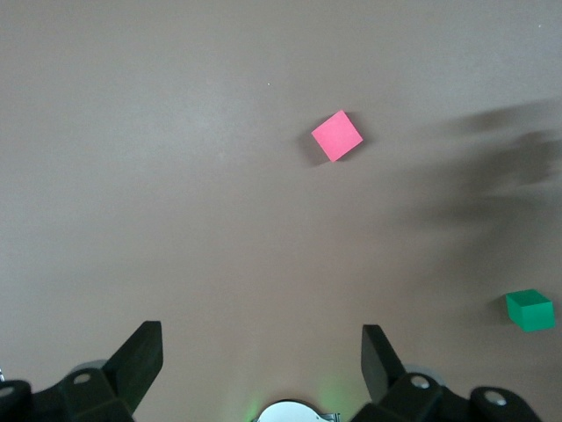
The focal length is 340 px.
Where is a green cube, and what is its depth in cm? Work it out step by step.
Location: (529, 310)
Edge pixels: (527, 290), (533, 330)
Size in pixels = sqrt((533 - 527)^2 + (330 - 290)^2) = 40 px
Actual size: about 6.8 cm
Distance from the camera = focal length * actual size / size in pixels = 340 * 6.8 / 40 = 57.8 cm
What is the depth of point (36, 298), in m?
0.724
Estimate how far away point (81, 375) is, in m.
0.102
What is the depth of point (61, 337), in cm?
74.0
